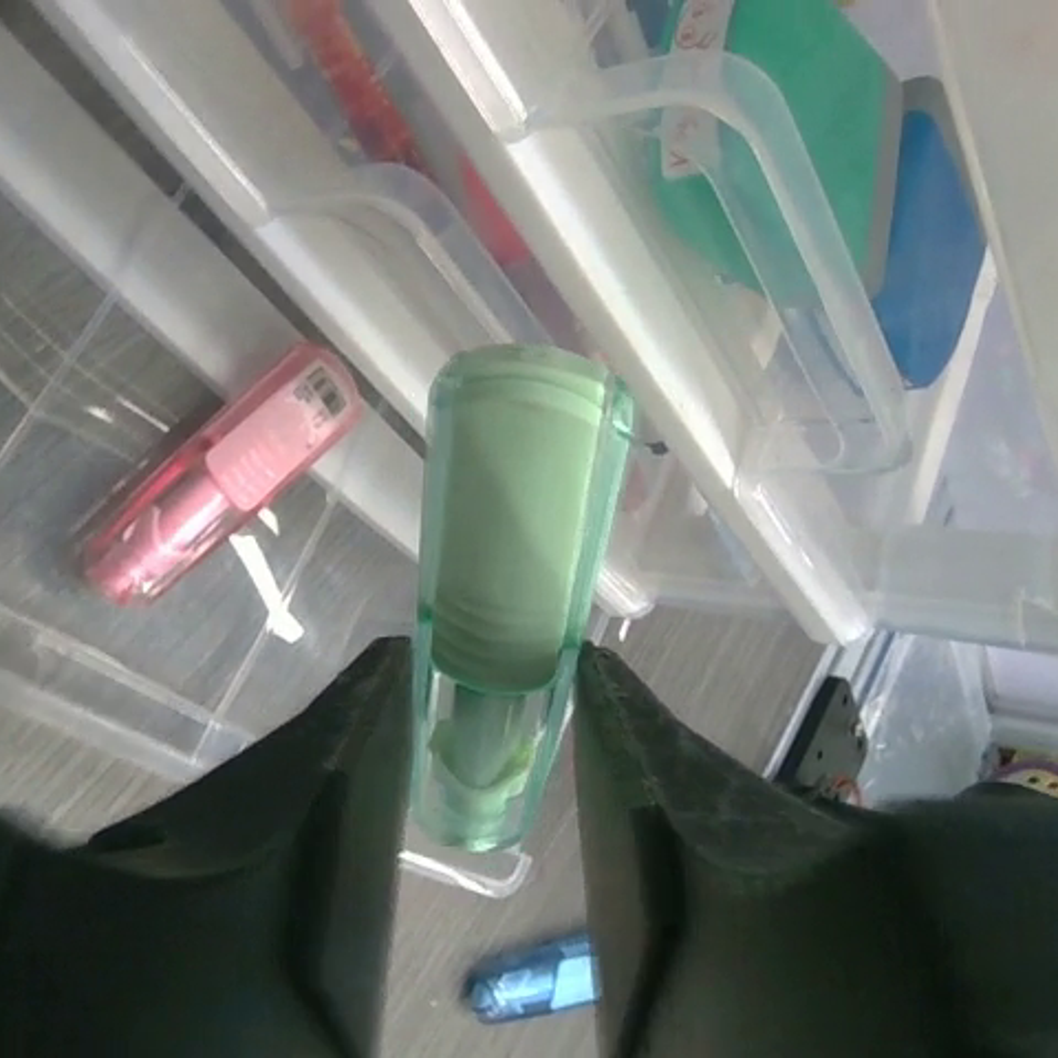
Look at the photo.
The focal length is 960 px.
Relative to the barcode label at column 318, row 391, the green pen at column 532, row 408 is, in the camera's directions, 5.2 cm to the right, 2.1 cm down and 13.0 cm back.
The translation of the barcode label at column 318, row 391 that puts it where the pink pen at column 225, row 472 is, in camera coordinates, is 1.9 cm to the left, 2.3 cm down and 1.8 cm back.
